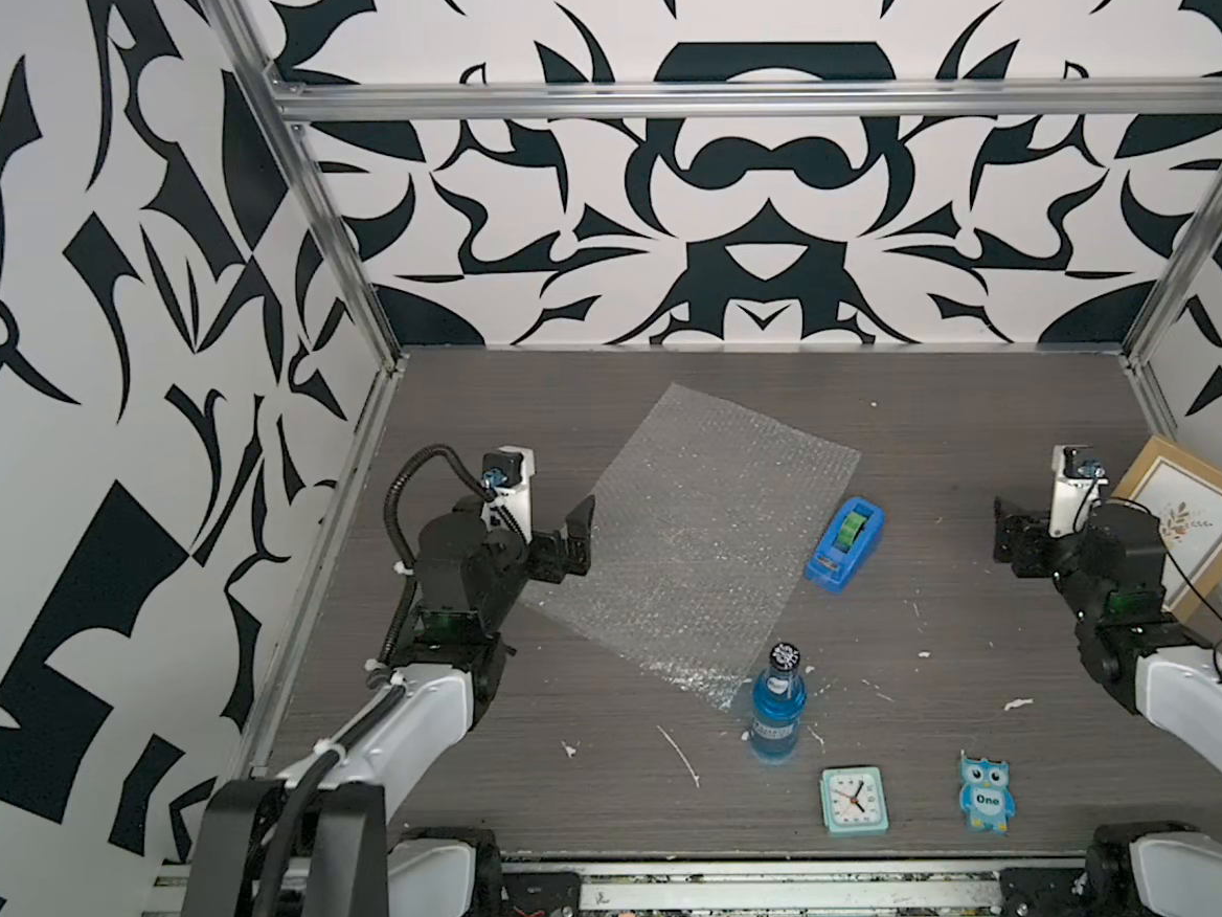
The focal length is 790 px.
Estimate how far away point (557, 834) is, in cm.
80.9
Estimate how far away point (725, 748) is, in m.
0.855
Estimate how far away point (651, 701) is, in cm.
89.1
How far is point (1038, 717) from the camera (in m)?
0.889
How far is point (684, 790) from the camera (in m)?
0.834
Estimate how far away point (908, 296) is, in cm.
120.0
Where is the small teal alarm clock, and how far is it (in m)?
(854, 801), 0.802 m
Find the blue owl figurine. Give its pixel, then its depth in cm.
(989, 802), 81.0 cm
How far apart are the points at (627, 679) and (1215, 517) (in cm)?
68.8
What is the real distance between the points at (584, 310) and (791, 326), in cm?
32.2
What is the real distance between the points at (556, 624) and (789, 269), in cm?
59.3
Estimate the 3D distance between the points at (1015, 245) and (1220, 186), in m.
0.257
